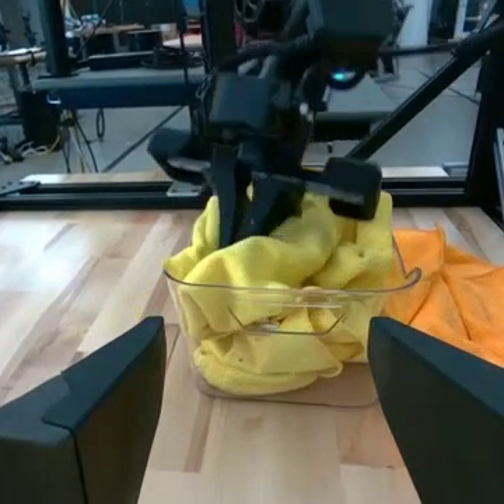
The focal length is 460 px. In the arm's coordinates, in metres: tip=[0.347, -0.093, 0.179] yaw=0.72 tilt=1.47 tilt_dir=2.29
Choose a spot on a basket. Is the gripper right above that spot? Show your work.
Basket: at (254, 315)
Where the gripper would land: below the image
Gap right in the image ≈ 0.007 m
Gap up in the image ≈ 0.158 m
Image right, in the arm's axes = (cos(yaw), sin(yaw)) = (cos(0.72), sin(0.72)) = (0.752, 0.659)
Image up, in the arm's axes = (-sin(yaw), cos(yaw)) = (-0.659, 0.752)
Move = gap right × image right + gap up × image up = 0.007 × (0.752, 0.659) + 0.158 × (-0.659, 0.752) = (-0.099, 0.123) m
New position = tip + move = (0.347, -0.093) + (-0.099, 0.123) = (0.248, 0.030) m
Distance to move = √((-0.099)² + 0.123²) = 0.158 m
Lined up (within 0.02 m)? 0.158 ≥ 0.02, so no
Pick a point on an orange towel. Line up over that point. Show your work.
Orange towel: at (465, 305)
Where the gripper would land: below the image
Gap right in the image ≈ 0.196 m
Gap up in the image ≈ 0.246 m
Image right, in the arm's axes = (cos(yaw), sin(yaw)) = (cos(0.72), sin(0.72)) = (0.752, 0.659)
Image up, in the arm's axes = (-sin(yaw), cos(yaw)) = (-0.659, 0.752)
Move = gap right × image right + gap up × image up = 0.196 × (0.752, 0.659) + 0.246 × (-0.659, 0.752) = (-0.015, 0.314) m
New position = tip + move = (0.347, -0.093) + (-0.015, 0.314) = (0.332, 0.221) m
Distance to move = √((-0.015)² + 0.314²) = 0.314 m
Lined up already (within 0.02 m)? 0.314 ≥ 0.02, so no
